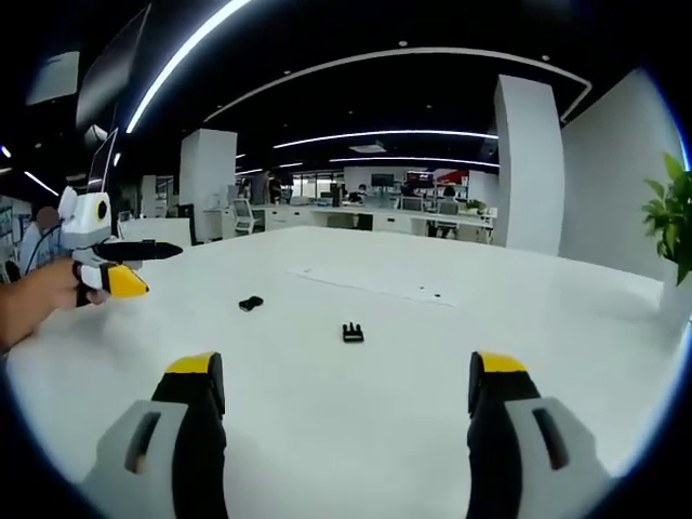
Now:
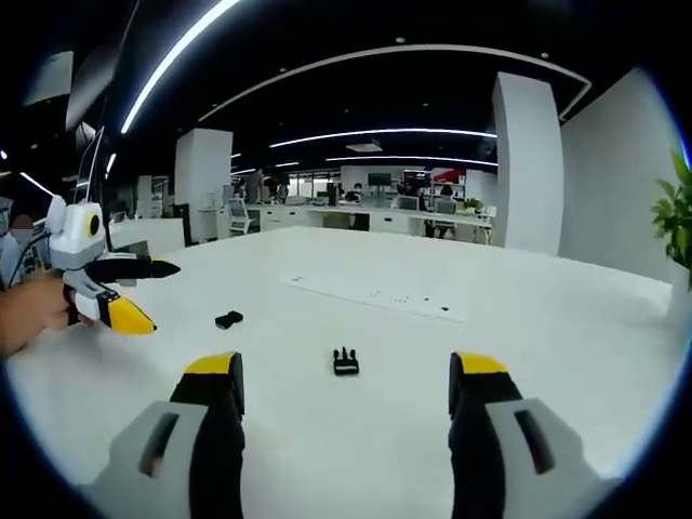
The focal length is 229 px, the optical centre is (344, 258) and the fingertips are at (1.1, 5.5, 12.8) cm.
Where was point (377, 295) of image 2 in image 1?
[381, 286]
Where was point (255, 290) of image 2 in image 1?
[267, 280]
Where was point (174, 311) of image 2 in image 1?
[188, 300]
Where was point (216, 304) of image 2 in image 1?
[232, 292]
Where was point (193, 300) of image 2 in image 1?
[206, 289]
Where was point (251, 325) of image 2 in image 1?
[268, 310]
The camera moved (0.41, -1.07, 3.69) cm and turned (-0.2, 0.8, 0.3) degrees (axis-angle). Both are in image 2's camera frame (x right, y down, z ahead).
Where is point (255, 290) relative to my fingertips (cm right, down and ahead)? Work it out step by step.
In image 1: (267, 280)
Lens distortion: too large to triangulate
Depth ≈ 31.4 cm
Right of the camera ≈ -12.9 cm
Down from the camera ≈ 4.6 cm
Offset = (right, down, depth) − fingertips = (-12.9, 4.6, 31.4) − (1.1, 5.5, 12.8) = (-14.0, -0.9, 18.6) cm
Would closing now pinch that exact spot? no
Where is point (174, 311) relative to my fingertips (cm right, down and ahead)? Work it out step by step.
In image 1: (188, 300)
Lens distortion: too large to triangulate
Depth ≈ 22.9 cm
Right of the camera ≈ -21.9 cm
Down from the camera ≈ 6.9 cm
Offset = (right, down, depth) − fingertips = (-21.9, 6.9, 22.9) − (1.1, 5.5, 12.8) = (-23.0, 1.4, 10.1) cm
Would closing now pinch that exact spot? no
